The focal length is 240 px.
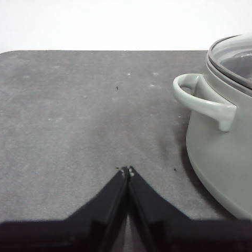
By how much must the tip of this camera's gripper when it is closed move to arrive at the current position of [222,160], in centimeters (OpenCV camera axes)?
(8.7, 0.4, 8.4)

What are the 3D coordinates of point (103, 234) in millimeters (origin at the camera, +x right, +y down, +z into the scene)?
(-6, 32, 70)

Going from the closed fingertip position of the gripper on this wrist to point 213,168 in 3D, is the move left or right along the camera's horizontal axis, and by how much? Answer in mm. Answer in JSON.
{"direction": "right", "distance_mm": 83}

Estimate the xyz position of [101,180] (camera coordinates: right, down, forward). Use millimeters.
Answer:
(-30, 66, 290)

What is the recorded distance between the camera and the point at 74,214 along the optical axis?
0.271 ft

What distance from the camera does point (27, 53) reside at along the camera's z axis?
73.2cm

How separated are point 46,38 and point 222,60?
0.606 metres

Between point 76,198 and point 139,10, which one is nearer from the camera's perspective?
point 76,198

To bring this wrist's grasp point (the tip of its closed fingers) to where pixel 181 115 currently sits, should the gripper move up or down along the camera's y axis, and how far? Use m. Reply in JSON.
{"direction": "up", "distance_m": 0.045}

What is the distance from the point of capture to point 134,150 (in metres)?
0.336

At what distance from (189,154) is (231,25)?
610 mm

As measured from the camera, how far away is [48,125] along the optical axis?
1.283 ft

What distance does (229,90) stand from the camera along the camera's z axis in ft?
0.653

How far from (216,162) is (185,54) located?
55.3 centimetres

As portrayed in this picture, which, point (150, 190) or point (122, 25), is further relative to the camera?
point (122, 25)

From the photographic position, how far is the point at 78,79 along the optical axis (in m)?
0.555

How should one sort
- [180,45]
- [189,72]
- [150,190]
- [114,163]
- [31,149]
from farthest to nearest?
[180,45] → [189,72] → [31,149] → [114,163] → [150,190]

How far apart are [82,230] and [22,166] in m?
0.288

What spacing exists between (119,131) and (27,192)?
0.520ft

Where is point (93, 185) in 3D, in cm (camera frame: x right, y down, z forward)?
(-3.9, 7.1, 28.3)

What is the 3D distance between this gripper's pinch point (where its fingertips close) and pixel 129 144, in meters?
0.215

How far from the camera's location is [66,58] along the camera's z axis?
0.685 m

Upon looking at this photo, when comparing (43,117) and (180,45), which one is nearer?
(43,117)

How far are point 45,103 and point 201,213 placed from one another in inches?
13.37

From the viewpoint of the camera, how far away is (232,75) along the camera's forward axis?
7.85 inches

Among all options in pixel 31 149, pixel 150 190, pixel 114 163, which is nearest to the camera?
pixel 150 190

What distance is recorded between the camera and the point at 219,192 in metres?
0.230
